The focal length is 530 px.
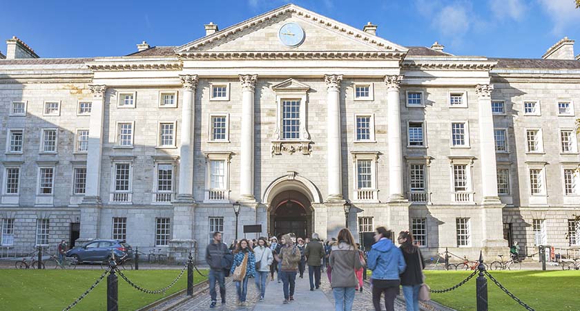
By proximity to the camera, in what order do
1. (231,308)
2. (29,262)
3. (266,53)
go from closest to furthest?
(231,308), (29,262), (266,53)

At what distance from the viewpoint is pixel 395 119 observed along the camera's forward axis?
121ft

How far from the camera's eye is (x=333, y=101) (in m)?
37.0

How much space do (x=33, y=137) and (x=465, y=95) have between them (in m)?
33.0

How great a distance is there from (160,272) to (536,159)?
2906cm

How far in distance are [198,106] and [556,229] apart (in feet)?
91.1

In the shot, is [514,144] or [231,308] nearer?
[231,308]

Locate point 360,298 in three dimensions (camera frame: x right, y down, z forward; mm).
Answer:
(2462, 4961, 18344)

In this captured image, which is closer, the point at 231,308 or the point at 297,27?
the point at 231,308

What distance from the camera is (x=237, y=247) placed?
1670cm

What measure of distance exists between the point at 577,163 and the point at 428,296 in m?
34.0

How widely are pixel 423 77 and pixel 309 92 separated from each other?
8594 mm

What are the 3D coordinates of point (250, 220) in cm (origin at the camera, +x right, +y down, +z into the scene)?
(-266, 437, 3534)

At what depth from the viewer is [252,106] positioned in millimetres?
37125

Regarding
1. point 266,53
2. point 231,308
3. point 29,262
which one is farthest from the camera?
point 266,53

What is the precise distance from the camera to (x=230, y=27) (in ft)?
121

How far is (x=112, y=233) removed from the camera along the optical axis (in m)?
37.5

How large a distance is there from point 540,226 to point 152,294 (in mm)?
31908

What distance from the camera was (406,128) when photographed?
38.5 meters

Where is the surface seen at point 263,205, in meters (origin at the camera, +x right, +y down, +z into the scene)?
(-1.82, 3.42, 36.06)

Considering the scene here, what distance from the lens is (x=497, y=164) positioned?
1556 inches

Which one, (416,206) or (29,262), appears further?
(416,206)

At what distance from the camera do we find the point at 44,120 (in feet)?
133
